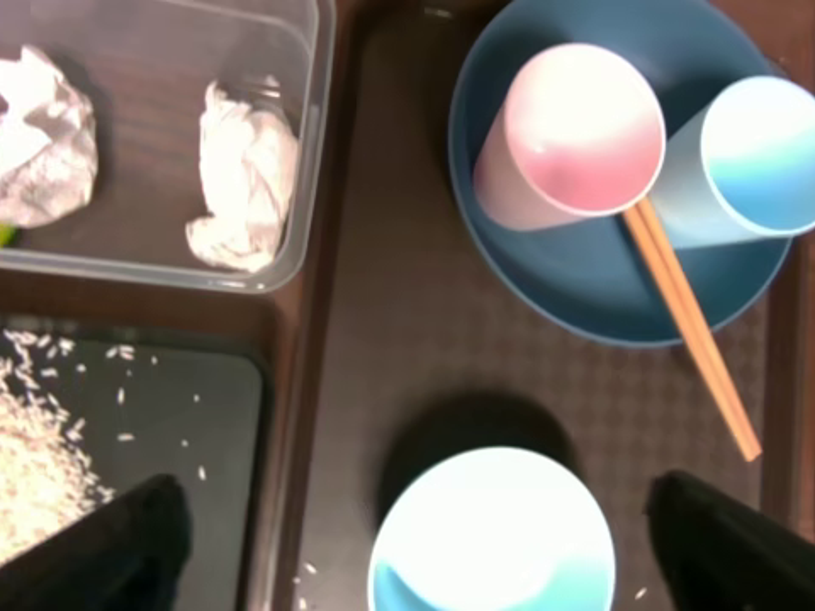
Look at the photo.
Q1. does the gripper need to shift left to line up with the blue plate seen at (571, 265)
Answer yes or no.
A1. no

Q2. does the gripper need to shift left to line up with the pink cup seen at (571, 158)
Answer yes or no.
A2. no

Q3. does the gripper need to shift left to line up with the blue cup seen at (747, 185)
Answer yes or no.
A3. no

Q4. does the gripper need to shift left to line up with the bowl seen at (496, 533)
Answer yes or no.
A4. no

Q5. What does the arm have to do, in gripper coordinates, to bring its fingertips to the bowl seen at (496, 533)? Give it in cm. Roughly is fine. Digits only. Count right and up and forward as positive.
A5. [5, -17, 15]

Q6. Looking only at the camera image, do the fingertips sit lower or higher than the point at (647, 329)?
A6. lower

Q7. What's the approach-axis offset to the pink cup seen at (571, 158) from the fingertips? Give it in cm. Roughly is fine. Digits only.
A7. 23

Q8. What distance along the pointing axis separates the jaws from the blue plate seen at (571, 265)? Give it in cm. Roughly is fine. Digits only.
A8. 23

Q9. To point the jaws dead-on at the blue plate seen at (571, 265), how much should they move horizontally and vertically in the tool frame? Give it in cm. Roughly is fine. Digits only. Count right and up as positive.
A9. [9, -5]

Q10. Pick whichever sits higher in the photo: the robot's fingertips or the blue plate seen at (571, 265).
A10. the blue plate seen at (571, 265)

